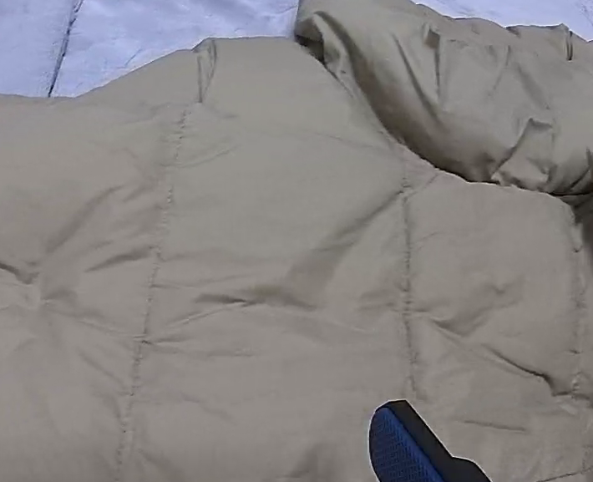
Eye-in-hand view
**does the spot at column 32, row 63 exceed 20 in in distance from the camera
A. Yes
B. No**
B

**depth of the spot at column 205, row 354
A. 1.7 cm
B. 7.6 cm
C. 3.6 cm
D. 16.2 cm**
D

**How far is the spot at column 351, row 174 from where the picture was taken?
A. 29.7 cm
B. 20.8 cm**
B

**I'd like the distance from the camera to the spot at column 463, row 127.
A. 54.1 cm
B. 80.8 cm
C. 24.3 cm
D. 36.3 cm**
C

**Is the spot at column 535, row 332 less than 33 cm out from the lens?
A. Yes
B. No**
A

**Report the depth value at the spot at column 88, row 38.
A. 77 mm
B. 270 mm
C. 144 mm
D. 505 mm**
B

